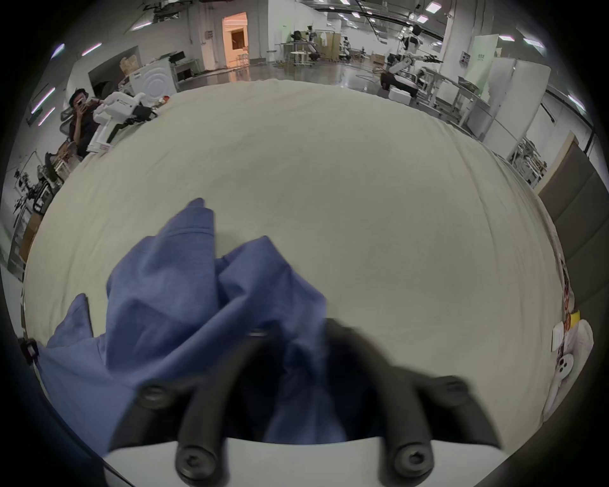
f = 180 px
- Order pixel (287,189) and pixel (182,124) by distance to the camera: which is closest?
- That's pixel (287,189).
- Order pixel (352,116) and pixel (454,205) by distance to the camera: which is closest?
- That's pixel (454,205).
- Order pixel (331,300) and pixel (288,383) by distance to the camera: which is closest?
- That's pixel (288,383).
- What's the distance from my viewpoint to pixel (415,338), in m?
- Maybe 0.096 metres.
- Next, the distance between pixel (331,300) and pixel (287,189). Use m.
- Just about 0.101 metres.
